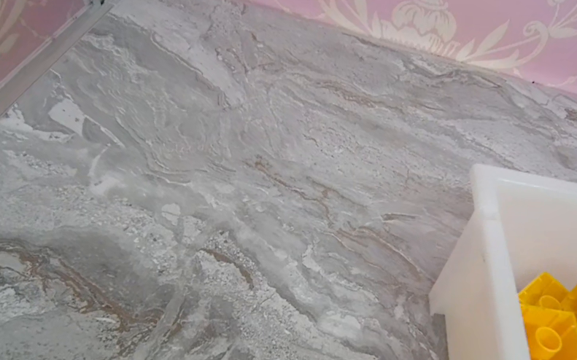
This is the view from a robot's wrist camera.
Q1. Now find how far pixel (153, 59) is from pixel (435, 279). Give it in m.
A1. 0.276 meters.

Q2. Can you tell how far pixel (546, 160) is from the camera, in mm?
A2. 392 millimeters.

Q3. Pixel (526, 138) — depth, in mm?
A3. 409 millimeters.

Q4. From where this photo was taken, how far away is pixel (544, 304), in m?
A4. 0.265 meters.

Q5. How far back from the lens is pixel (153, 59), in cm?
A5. 42.2 centimeters.

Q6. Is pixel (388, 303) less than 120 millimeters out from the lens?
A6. No.

